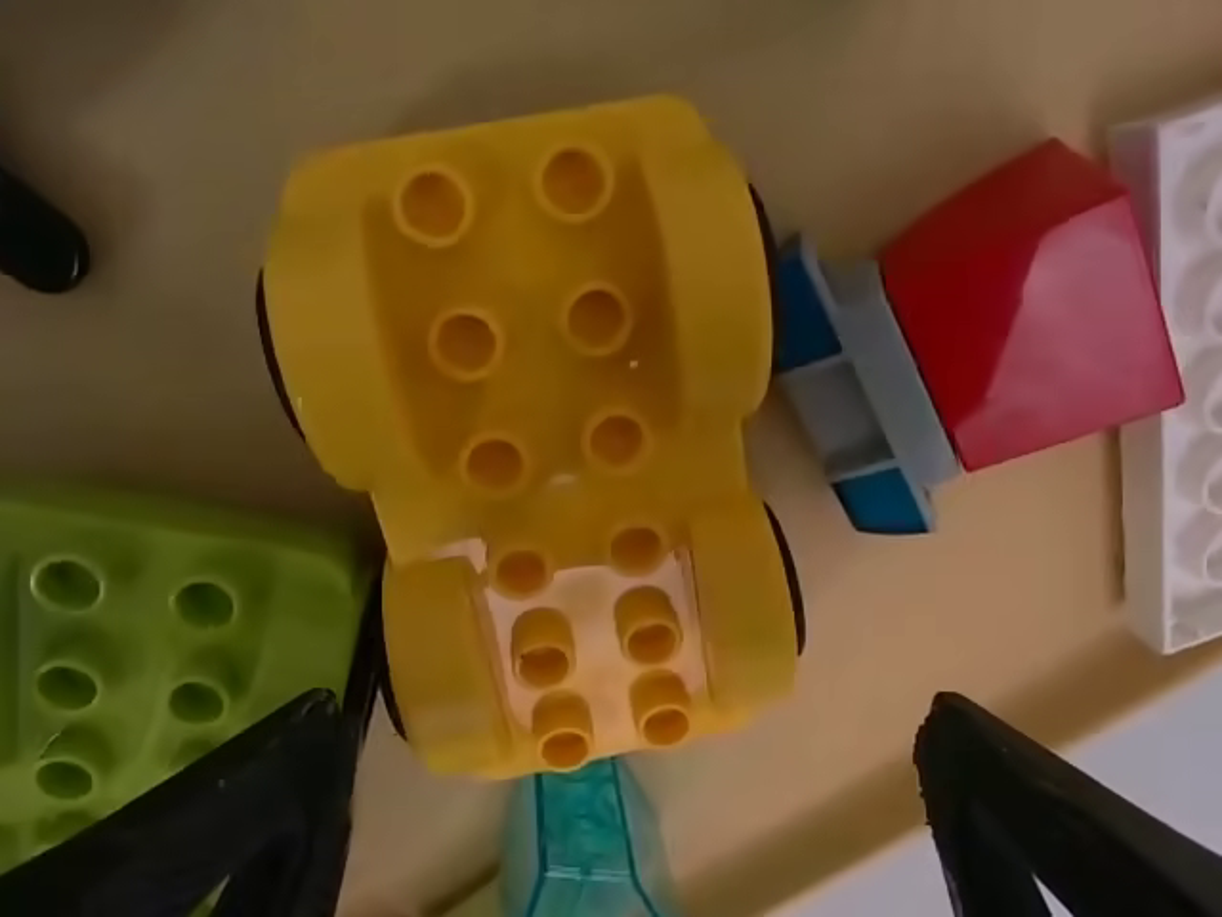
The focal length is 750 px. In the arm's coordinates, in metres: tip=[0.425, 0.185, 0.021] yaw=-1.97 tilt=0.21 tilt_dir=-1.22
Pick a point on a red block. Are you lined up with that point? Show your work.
Red block: at (1020, 285)
Going straight down, the gripper lands at: (613, 661)
Gap right in the picture ≈ 0.054 m
Gap up in the picture ≈ 0.054 m
Picture right, in the arm's axes = (cos(yaw), sin(yaw)) = (cos(-1.97), sin(-1.97)) = (-0.389, -0.921)
Picture up, in the arm's axes = (-sin(yaw), cos(yaw)) = (0.921, -0.389)
Move = gap right × picture right + gap up × picture up = 0.054 × (-0.389, -0.921) + 0.054 × (0.921, -0.389) = (0.029, -0.071) m
Goal = tip + move = (0.425, 0.185) + (0.029, -0.071) = (0.454, 0.114) m
Distance to move = √(0.029² + (-0.071)²) = 0.077 m
Lined up (within 0.02 m)? 0.077 ≥ 0.02, so no
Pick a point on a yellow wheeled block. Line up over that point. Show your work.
Yellow wheeled block: at (520, 310)
Going straight down, the gripper lands at: (613, 661)
Gap right in the picture ≈ -0.010 m
Gap up in the picture ≈ 0.053 m
Picture right, in the arm's axes = (cos(yaw), sin(yaw)) = (cos(-1.97), sin(-1.97)) = (-0.389, -0.921)
Picture up, in the arm's axes = (-sin(yaw), cos(yaw)) = (0.921, -0.389)
Move = gap right × picture right + gap up × picture up = -0.010 × (-0.389, -0.921) + 0.053 × (0.921, -0.389) = (0.053, -0.011) m
Goal = tip + move = (0.425, 0.185) + (0.053, -0.011) = (0.478, 0.174) m
Distance to move = √(0.053² + (-0.011)²) = 0.054 m
Already lined up (within 0.02 m)? 0.054 ≥ 0.02, so no
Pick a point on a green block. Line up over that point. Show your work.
Green block: at (163, 621)
Going straight down, the gripper lands at: (613, 661)
Gap right in the picture ≈ -0.062 m
Gap up in the picture ≈ 0.012 m
Picture right, in the arm's axes = (cos(yaw), sin(yaw)) = (cos(-1.97), sin(-1.97)) = (-0.389, -0.921)
Picture up, in the arm's axes = (-sin(yaw), cos(yaw)) = (0.921, -0.389)
Move = gap right × picture right + gap up × picture up = -0.062 × (-0.389, -0.921) + 0.012 × (0.921, -0.389) = (0.035, 0.052) m
Goal = tip + move = (0.425, 0.185) + (0.035, 0.052) = (0.460, 0.237) m
Distance to move = √(0.035² + 0.052²) = 0.063 m
Already lined up (within 0.02 m)? 0.063 ≥ 0.02, so no
